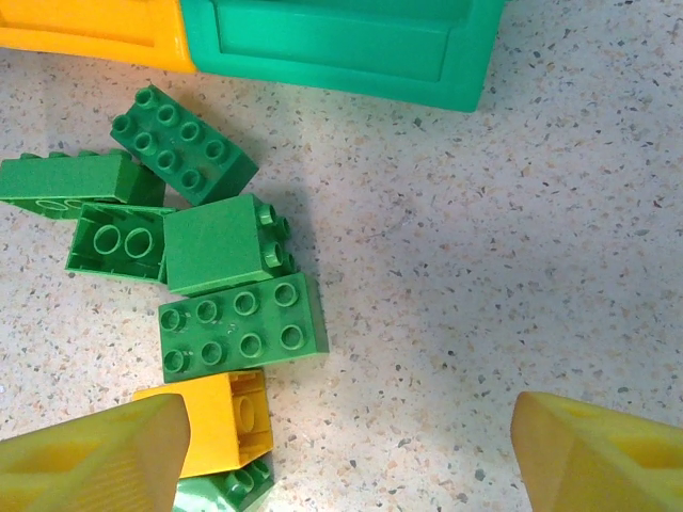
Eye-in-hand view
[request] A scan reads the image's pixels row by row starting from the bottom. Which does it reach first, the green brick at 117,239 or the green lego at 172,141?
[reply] The green brick.
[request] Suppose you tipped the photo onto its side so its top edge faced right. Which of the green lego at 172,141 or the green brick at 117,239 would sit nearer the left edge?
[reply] The green brick.
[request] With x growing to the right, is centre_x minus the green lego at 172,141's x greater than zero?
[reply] Yes.
